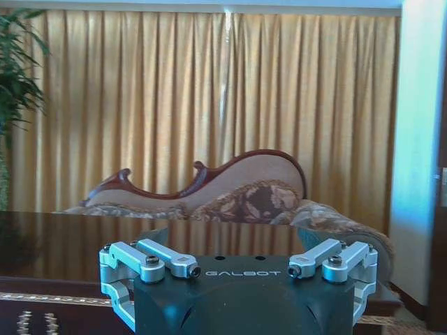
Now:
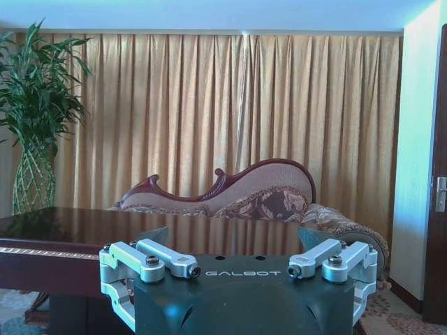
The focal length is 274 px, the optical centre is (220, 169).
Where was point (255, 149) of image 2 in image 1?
[240, 140]
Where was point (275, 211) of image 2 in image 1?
[262, 209]
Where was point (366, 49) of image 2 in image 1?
[360, 31]
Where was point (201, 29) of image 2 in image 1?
[179, 4]
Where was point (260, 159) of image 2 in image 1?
[246, 150]
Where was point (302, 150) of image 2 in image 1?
[291, 140]
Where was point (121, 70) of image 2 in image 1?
[88, 51]
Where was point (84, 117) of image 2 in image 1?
[46, 105]
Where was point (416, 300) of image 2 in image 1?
[419, 305]
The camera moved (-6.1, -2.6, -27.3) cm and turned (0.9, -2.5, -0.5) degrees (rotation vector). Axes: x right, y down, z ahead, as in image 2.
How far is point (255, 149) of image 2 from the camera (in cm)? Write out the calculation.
In image 1: (240, 140)
Lens distortion: small
With the camera's turn undone = (240, 140) rotated by (-0.9, 2.5, 0.5) degrees = (252, 144)
Shift in y = 144 - 149 = -5 px, too small to triangulate
Estimated depth ~ 288.0 cm
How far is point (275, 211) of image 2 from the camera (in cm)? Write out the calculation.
In image 1: (262, 209)
Lens distortion: small
With the camera's turn undone = (262, 209) rotated by (-0.9, 2.5, 0.5) degrees = (274, 214)
Shift in y = 214 - 211 = 3 px, too small to triangulate
Estimated depth ~ 201.2 cm
